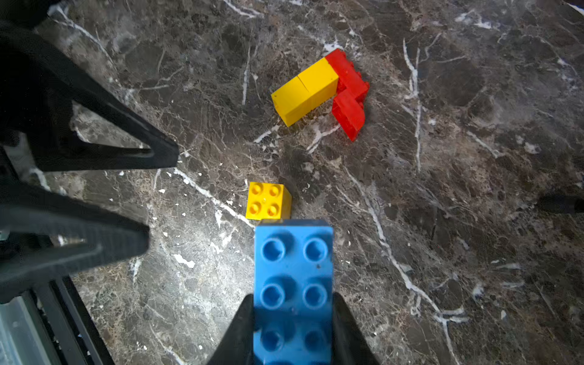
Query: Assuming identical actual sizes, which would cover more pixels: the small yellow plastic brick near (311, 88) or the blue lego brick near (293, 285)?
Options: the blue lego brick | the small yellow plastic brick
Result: the blue lego brick
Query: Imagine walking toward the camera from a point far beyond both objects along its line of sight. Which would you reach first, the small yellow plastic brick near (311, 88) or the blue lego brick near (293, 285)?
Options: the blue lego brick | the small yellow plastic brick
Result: the small yellow plastic brick
